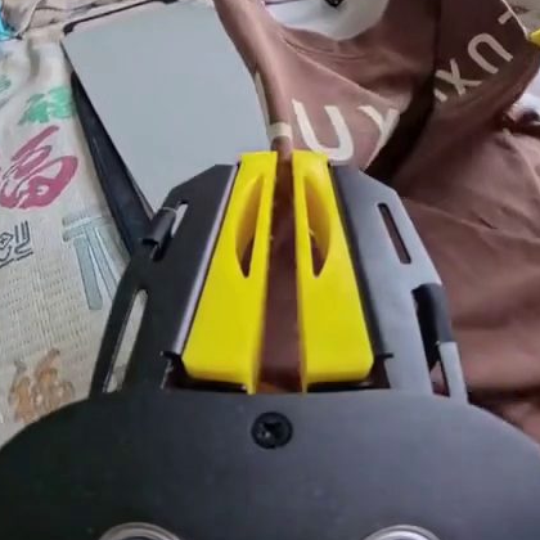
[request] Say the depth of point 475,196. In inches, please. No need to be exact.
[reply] Approximately 19 inches
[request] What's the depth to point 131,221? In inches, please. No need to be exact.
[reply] Approximately 21 inches
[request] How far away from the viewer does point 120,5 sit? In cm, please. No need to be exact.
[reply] Approximately 139 centimeters
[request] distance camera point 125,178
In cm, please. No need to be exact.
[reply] Approximately 58 centimeters
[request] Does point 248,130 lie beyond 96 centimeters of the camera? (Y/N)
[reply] N
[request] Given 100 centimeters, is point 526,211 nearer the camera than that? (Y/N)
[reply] Y
